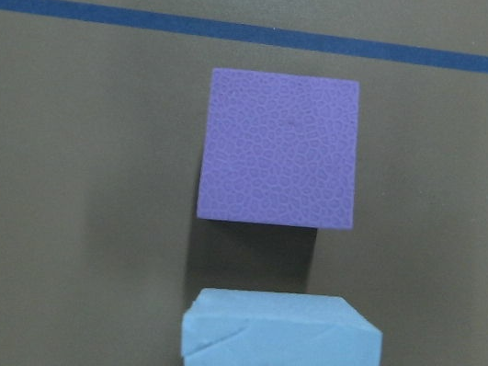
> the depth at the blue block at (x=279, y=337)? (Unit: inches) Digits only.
5.2
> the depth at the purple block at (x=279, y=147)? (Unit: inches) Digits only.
6.6
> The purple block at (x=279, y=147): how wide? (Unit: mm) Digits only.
61
